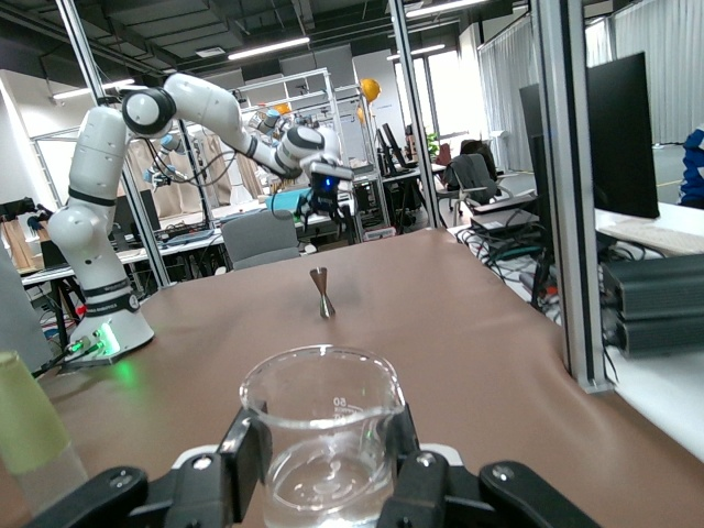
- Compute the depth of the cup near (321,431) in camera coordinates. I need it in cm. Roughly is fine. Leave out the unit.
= 13
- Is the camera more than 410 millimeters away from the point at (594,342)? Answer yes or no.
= Yes.
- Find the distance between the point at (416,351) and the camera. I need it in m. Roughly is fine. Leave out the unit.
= 0.80
